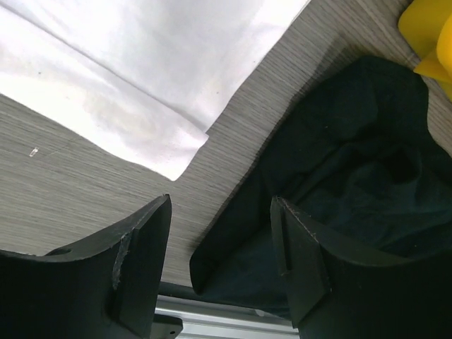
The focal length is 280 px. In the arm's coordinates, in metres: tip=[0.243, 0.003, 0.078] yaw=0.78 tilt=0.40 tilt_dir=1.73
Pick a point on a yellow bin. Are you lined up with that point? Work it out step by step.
Yellow bin: pixel (426, 21)
Going straight down, the gripper lands at: (201, 145)
Gap right in the picture ≈ 0.135 m
Gap up in the picture ≈ 0.083 m
Picture right, in the arm's axes = (cos(yaw), sin(yaw)) = (cos(0.78), sin(0.78)) = (0.711, 0.703)
Picture up, in the arm's axes = (-sin(yaw), cos(yaw)) = (-0.703, 0.711)
Move = gap right * picture right + gap up * picture up = 0.135 * (0.711, 0.703) + 0.083 * (-0.703, 0.711) = (0.038, 0.154) m
Target = tip + move = (0.243, 0.003) + (0.038, 0.154) = (0.281, 0.157) m
Distance to move = sqrt(0.038^2 + 0.154^2) = 0.159 m
Lined up (within 0.02 m)? 0.159 >= 0.02, so no
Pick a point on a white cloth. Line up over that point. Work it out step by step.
White cloth: pixel (137, 75)
Going straight down, the gripper lands at: (201, 145)
Gap right in the picture ≈ -0.038 m
Gap up in the picture ≈ 0.054 m
Picture right, in the arm's axes = (cos(yaw), sin(yaw)) = (cos(0.78), sin(0.78)) = (0.711, 0.703)
Picture up, in the arm's axes = (-sin(yaw), cos(yaw)) = (-0.703, 0.711)
Move = gap right * picture right + gap up * picture up = -0.038 * (0.711, 0.703) + 0.054 * (-0.703, 0.711) = (-0.065, 0.012) m
Target = tip + move = (0.243, 0.003) + (-0.065, 0.012) = (0.178, 0.015) m
Distance to move = sqrt((-0.065)^2 + 0.012^2) = 0.066 m
Lined up before moving (within 0.02 m)? 0.066 >= 0.02, so no
